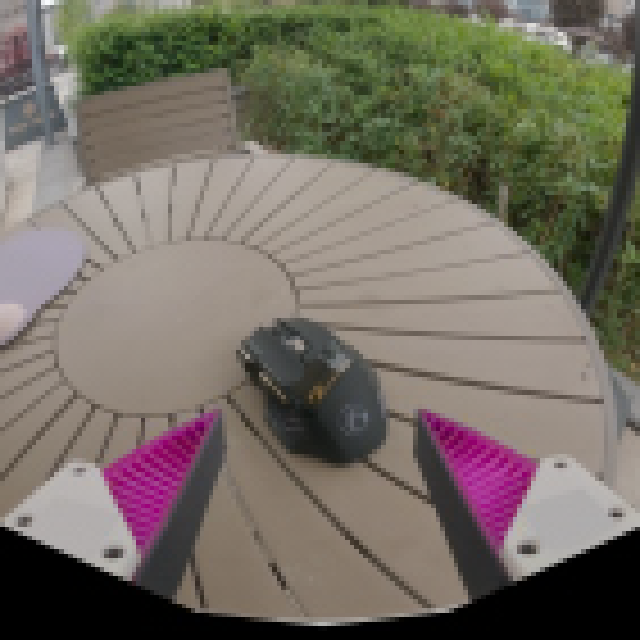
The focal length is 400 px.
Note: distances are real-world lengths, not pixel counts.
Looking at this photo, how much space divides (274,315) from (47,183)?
3377 mm

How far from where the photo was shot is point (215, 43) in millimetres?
2847

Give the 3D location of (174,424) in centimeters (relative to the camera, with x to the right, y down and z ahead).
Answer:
(-10.6, 7.9, 27.2)

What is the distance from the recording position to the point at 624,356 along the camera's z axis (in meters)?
1.17

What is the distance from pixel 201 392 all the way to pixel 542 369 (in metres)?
0.28

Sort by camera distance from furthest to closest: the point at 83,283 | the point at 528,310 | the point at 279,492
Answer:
the point at 83,283 → the point at 528,310 → the point at 279,492

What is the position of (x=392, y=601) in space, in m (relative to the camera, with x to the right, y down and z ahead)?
(0.040, 0.164, 0.181)

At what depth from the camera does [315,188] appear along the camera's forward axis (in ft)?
1.80

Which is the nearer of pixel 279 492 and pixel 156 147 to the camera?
pixel 279 492

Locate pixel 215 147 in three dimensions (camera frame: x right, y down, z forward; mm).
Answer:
(-313, -502, 1068)

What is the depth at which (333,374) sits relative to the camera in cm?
25.7

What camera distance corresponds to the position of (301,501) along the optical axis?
233mm

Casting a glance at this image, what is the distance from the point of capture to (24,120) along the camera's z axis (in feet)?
11.82

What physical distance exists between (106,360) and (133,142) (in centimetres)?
92.5

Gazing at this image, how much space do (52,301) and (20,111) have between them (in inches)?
214.56

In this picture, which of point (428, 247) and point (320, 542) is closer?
point (320, 542)

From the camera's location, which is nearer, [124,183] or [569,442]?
[569,442]

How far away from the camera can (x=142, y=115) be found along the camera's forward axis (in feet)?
3.15

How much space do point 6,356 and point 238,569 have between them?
0.31m

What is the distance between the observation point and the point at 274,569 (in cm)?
20.1

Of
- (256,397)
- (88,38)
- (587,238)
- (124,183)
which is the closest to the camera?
(256,397)

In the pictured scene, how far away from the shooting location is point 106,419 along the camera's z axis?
0.27 m

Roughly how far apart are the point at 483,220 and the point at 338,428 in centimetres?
36.9
